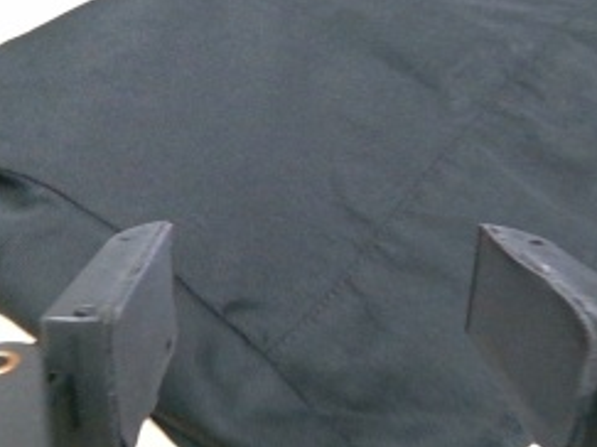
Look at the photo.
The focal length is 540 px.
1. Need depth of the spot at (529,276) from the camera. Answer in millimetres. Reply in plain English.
From the viewpoint of this photo, the spot at (529,276) is 85 mm away.
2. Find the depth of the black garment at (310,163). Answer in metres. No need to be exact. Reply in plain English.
Looking through the camera, the black garment at (310,163) is about 0.20 m away.
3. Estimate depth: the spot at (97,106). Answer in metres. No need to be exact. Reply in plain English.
In camera coordinates, the spot at (97,106) has a depth of 0.20 m.
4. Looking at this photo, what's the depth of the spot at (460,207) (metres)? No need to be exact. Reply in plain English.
The spot at (460,207) sits 0.20 m from the camera.
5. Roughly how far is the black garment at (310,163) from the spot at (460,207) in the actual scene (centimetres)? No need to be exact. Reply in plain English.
The straight-line distance between the black garment at (310,163) and the spot at (460,207) is 6 cm.
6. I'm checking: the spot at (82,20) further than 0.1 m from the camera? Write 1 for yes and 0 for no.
1
